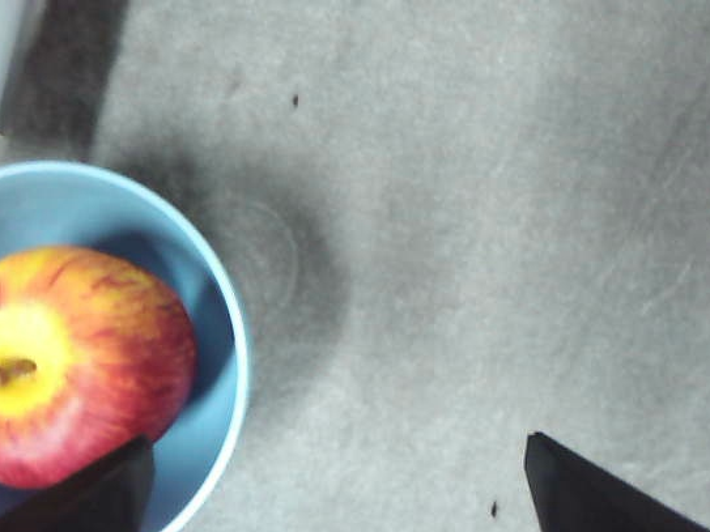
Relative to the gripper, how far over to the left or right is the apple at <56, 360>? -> 7.6 centimeters to the left
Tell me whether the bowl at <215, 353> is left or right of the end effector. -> Left
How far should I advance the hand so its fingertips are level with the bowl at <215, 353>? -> 8.8 centimeters
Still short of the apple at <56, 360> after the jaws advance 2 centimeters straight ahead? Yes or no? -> Yes
